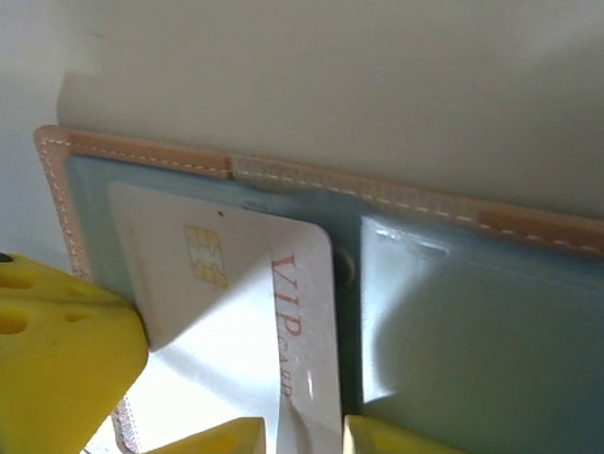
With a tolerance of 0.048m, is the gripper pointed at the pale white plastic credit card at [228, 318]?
yes
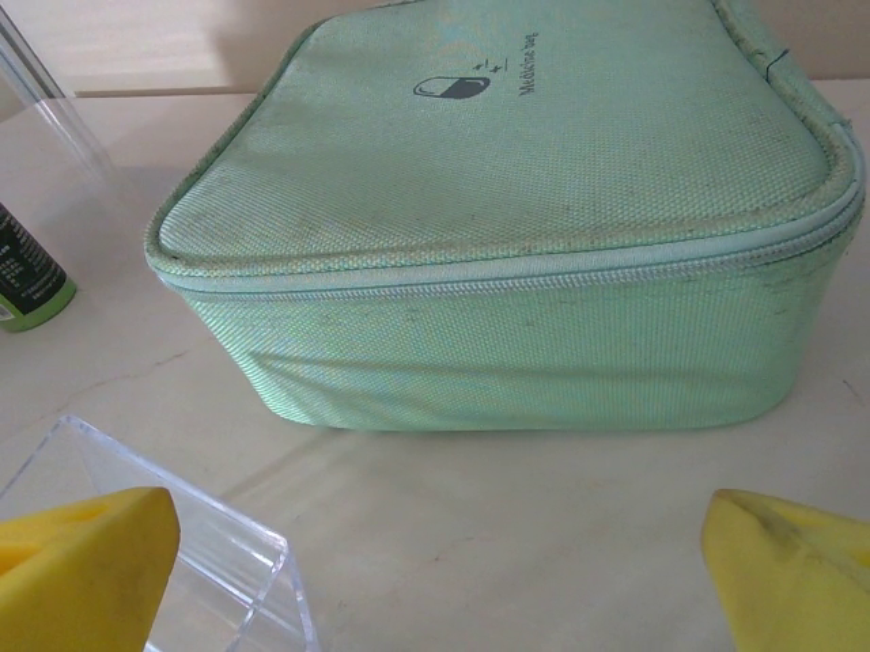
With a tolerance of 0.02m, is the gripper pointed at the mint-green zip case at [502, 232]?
no
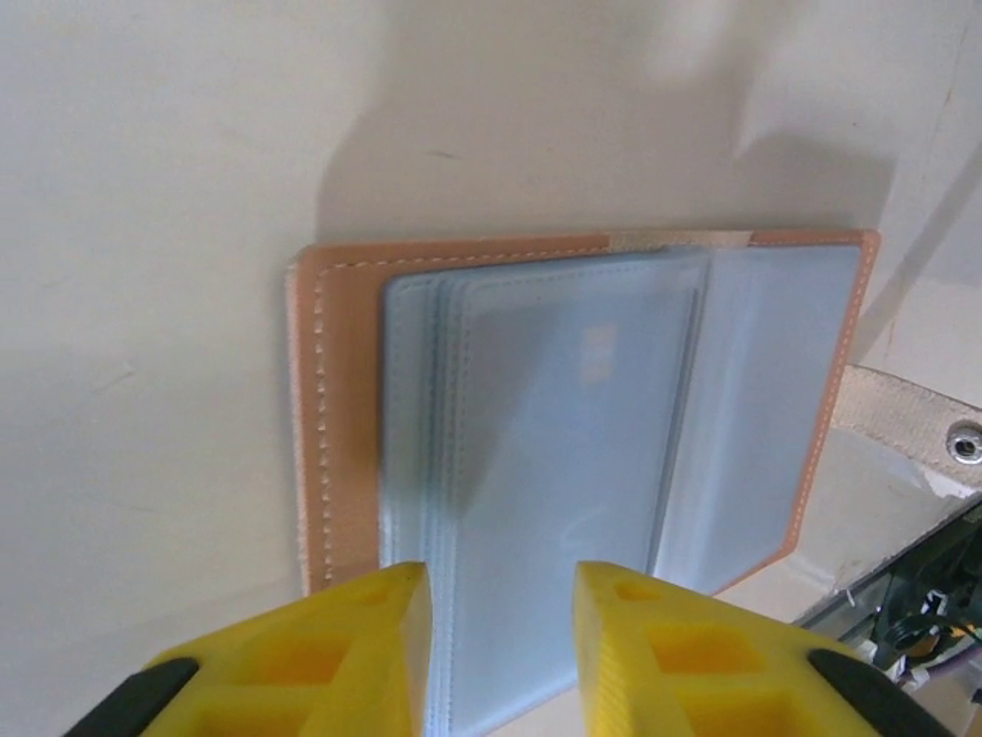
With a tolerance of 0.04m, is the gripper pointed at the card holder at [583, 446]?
yes
